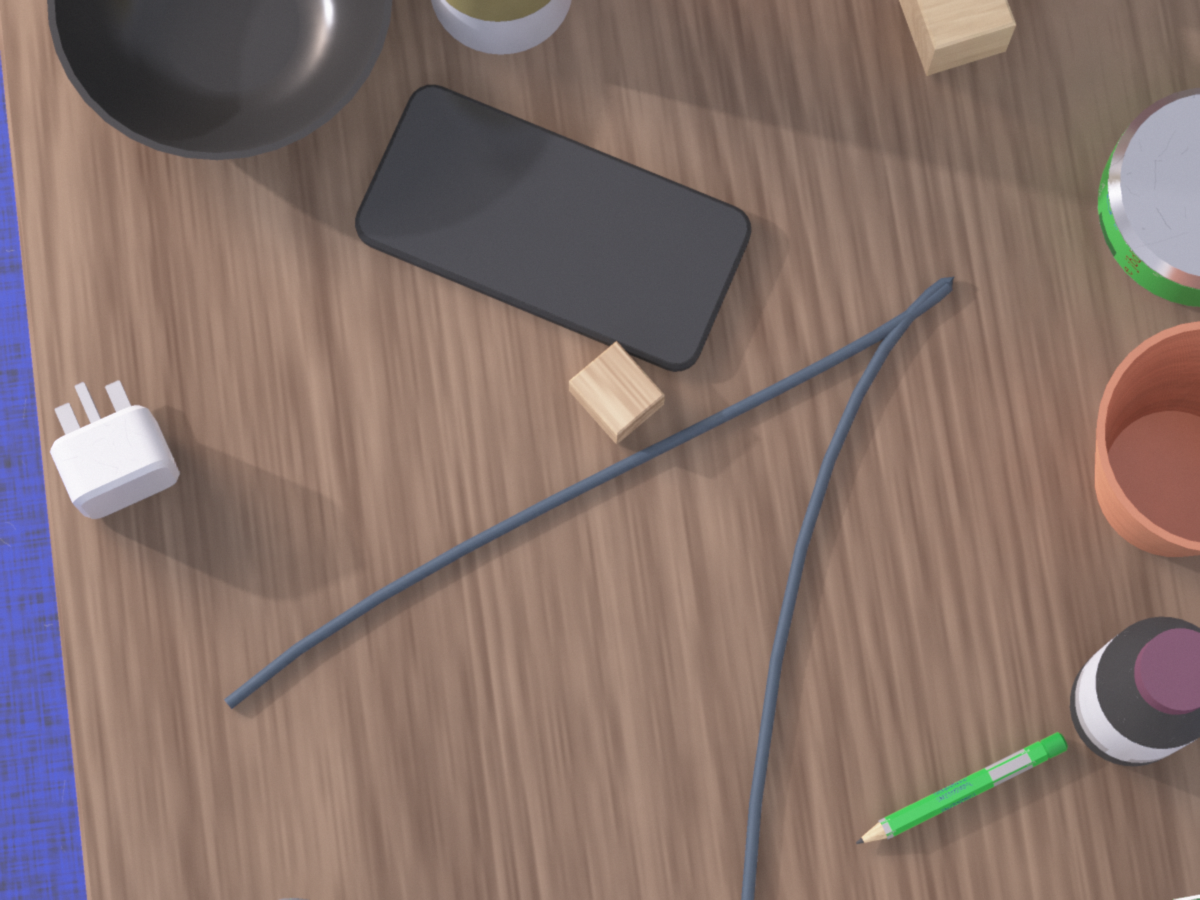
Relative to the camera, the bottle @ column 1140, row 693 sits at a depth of 112 centimeters.
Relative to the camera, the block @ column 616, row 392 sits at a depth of 122 centimeters.
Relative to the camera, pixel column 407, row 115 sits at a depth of 126 centimeters.
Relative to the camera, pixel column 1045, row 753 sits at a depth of 120 centimeters.
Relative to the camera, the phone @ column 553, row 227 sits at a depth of 125 centimeters.
